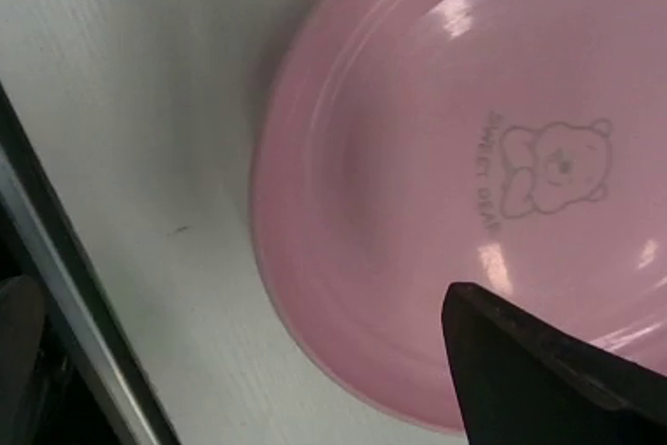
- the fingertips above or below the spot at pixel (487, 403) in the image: Above.
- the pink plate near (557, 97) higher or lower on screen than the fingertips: Higher.
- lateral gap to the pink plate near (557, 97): Right by 9.4 centimeters.
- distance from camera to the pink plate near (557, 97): 20.9 centimeters.
